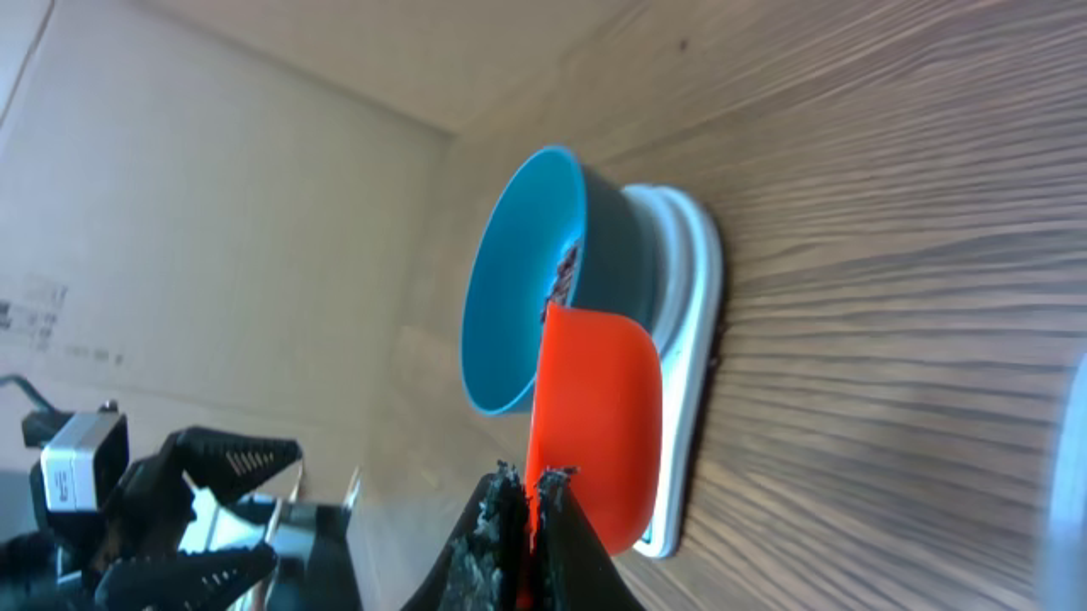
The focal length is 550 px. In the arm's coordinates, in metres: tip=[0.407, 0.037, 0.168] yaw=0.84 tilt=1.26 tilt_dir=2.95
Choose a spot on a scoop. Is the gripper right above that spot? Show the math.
Scoop: at (593, 423)
Going straight down, the gripper lands at: (1018, 564)
Gap right in the image ≈ -0.008 m
Gap up in the image ≈ 0.020 m
Image right, in the arm's axes = (cos(yaw), sin(yaw)) = (cos(0.84), sin(0.84)) = (0.667, 0.745)
Image up, in the arm's axes = (-sin(yaw), cos(yaw)) = (-0.745, 0.667)
Move = gap right × image right + gap up × image up = -0.008 × (0.667, 0.745) + 0.020 × (-0.745, 0.667) = (-0.020, 0.007) m
Goal = tip + move = (0.407, 0.037) + (-0.020, 0.007) = (0.387, 0.044) m
Distance to move = √((-0.020)² + 0.007²) = 0.021 m
Lined up (within 0.02 m)? 0.021 ≥ 0.02, so no
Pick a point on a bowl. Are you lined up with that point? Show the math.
Bowl: at (508, 291)
Going straight down, the gripper lands at: (1018, 564)
Gap right in the image ≈ -0.233 m
Gap up in the image ≈ 0.201 m
Image right, in the arm's axes = (cos(yaw), sin(yaw)) = (cos(0.84), sin(0.84)) = (0.667, 0.745)
Image up, in the arm's axes = (-sin(yaw), cos(yaw)) = (-0.745, 0.667)
Move = gap right × image right + gap up × image up = -0.233 × (0.667, 0.745) + 0.201 × (-0.745, 0.667) = (-0.305, -0.040) m
Goal = tip + move = (0.407, 0.037) + (-0.305, -0.040) = (0.102, -0.003) m
Distance to move = √((-0.305)² + (-0.040)²) = 0.308 m
Lined up (within 0.02 m)? 0.308 ≥ 0.02, so no
